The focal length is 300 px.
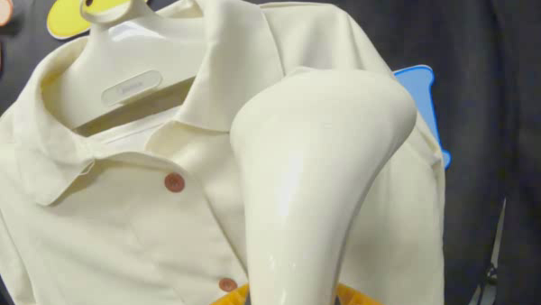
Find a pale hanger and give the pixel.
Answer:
[122,65]

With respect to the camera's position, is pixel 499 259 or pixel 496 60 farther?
pixel 499 259

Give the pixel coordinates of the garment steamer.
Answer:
[307,205]

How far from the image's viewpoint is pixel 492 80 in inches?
23.29

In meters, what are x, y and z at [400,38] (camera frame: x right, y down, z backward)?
(0.306, -0.320, -0.613)

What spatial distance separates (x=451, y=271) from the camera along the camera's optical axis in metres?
0.730

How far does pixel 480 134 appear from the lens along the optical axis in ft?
2.034

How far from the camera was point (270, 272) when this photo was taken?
0.350ft

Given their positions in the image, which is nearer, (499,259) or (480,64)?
(480,64)

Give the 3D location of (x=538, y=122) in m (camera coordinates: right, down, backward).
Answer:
(0.764, -0.111, -0.583)

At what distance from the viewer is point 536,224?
0.640m

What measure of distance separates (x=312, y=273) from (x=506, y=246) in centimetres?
109.6

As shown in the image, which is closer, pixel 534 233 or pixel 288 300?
pixel 288 300

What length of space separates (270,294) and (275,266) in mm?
14

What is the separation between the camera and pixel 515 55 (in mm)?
579

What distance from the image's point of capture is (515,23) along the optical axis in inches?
21.19

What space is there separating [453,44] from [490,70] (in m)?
0.129

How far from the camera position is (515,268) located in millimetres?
721

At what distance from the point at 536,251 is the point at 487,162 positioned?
48.4 cm
